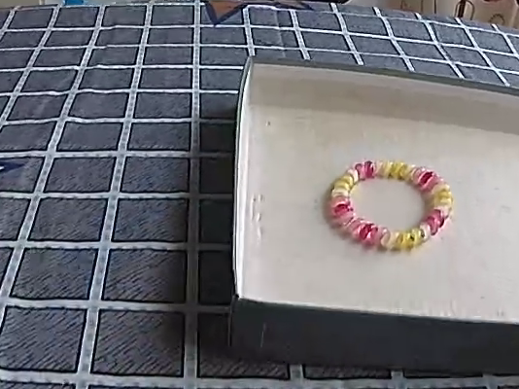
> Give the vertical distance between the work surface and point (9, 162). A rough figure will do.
0 cm
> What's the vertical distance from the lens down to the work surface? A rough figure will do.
20 cm
